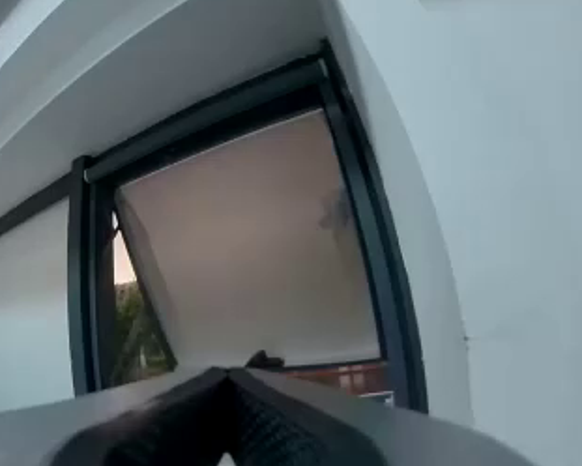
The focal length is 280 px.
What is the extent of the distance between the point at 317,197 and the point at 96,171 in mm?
761

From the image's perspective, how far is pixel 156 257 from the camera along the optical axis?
0.97 metres

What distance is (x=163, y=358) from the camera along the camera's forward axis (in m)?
1.02

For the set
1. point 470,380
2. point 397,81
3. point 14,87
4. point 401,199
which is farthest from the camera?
point 14,87

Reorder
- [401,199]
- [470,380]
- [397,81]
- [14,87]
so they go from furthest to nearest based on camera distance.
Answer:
[14,87]
[401,199]
[397,81]
[470,380]

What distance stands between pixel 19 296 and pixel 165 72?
52.76 inches

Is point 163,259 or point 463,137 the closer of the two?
point 463,137

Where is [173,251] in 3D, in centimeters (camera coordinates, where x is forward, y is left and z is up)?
(95.9, 42.4, -7.0)

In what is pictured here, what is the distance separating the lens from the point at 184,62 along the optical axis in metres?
0.65

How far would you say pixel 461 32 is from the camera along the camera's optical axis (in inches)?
12.46

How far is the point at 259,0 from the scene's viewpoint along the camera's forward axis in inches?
21.29

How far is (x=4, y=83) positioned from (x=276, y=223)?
98.1cm

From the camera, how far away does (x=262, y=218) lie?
34.97 inches

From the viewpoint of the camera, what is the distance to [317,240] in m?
0.87

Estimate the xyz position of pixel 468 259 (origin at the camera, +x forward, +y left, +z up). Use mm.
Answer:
(276, -182, -27)

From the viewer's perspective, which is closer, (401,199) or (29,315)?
(401,199)

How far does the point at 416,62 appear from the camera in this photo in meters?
0.32

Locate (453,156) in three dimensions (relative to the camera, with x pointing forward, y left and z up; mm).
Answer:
(296, -181, 82)

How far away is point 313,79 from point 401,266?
0.50m

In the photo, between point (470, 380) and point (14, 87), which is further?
point (14, 87)

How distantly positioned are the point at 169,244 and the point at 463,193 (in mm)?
916

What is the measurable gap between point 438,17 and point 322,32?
1.443 feet

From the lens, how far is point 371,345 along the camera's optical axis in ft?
2.90
